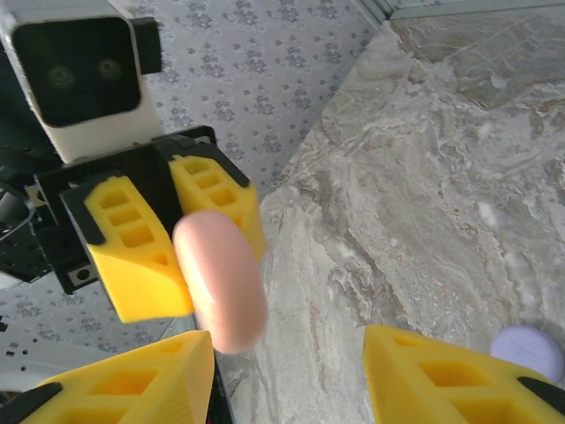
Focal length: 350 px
object width the pale pink earbud near <216, 260> = 2.3 centimetres
longest side of the pale pink earbud near <216, 260> = 4.6 centimetres
measured depth of the pale pink earbud near <216, 260> = 10.0 centimetres
direct distance the lilac round disc near <523, 344>–the pale pink earbud near <216, 260> = 29.1 centimetres
measured depth of the lilac round disc near <523, 344> = 27.5 centimetres
